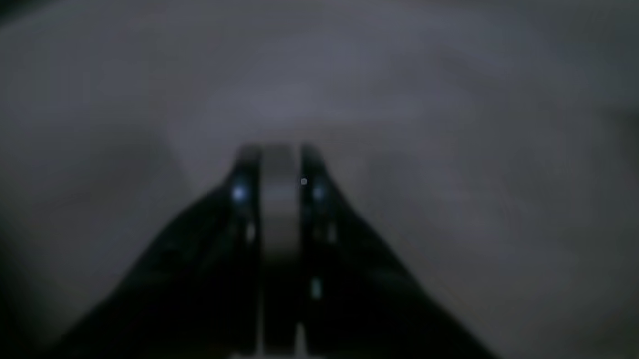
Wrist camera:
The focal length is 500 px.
<question>I'd like the distance from the camera to pixel (532, 31). Round it.</question>
<answer>17 cm</answer>
<question>Depth of pixel (221, 37) from the viewer? Round it.</question>
<answer>17 cm</answer>
<question>I want to know how far pixel (13, 154) is from the camera. Round it.</question>
<answer>19 cm</answer>
